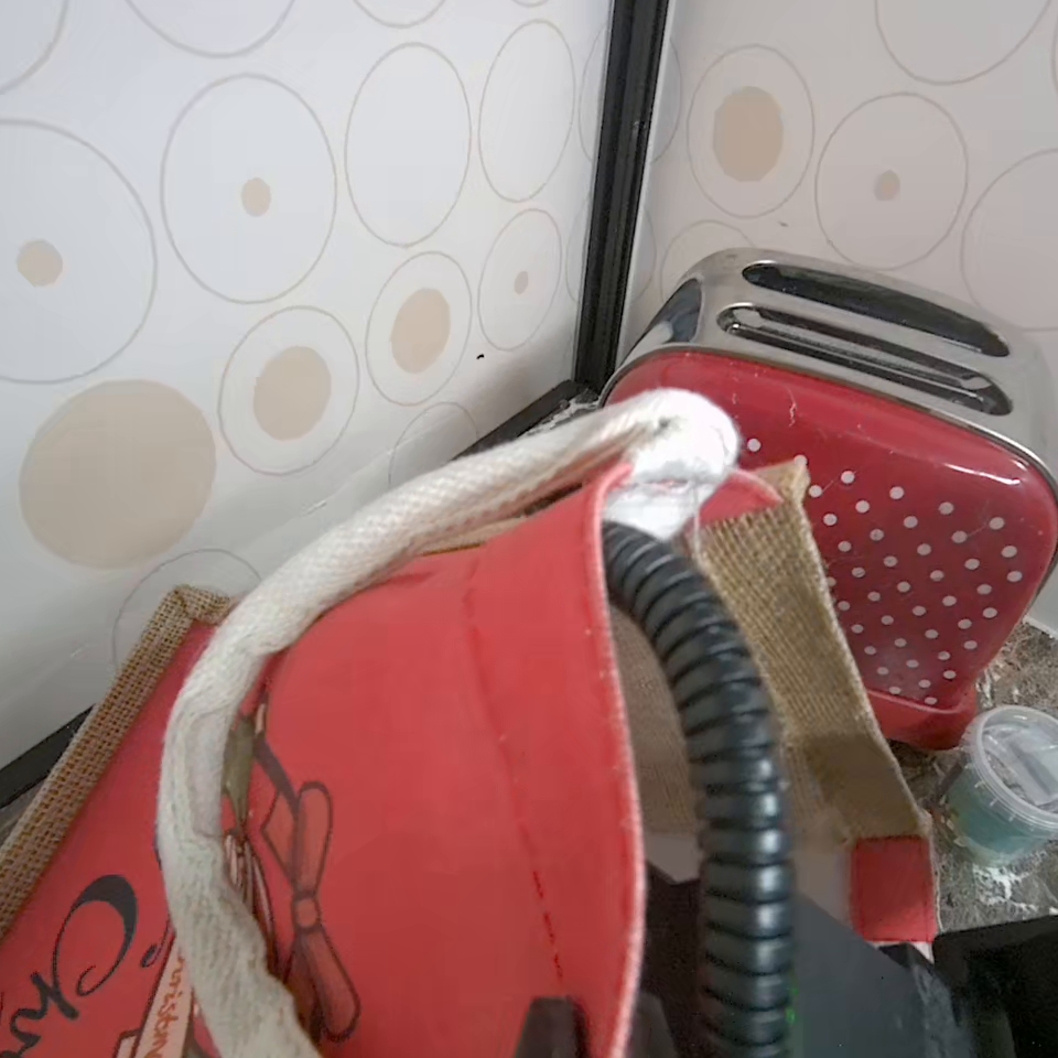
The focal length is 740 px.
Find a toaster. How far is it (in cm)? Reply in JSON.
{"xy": [867, 378], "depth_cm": 36.1}
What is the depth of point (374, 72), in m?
0.413
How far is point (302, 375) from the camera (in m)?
0.473
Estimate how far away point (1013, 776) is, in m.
0.390
